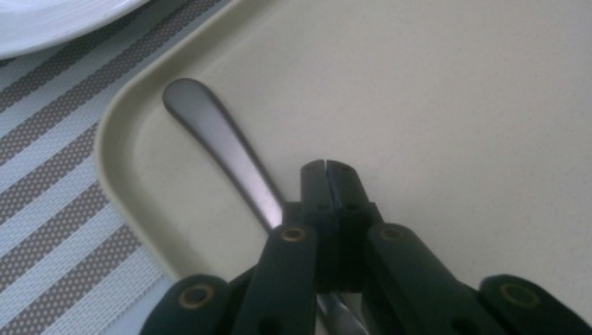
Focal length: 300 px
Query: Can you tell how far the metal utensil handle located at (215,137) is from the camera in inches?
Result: ~4.7 in
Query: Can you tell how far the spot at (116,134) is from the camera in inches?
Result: ~4.6 in
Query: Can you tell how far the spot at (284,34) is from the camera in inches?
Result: ~5.3 in
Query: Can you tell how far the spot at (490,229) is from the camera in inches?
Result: ~4.4 in
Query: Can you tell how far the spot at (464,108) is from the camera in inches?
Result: ~4.9 in
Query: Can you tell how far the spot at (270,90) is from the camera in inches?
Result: ~5.1 in
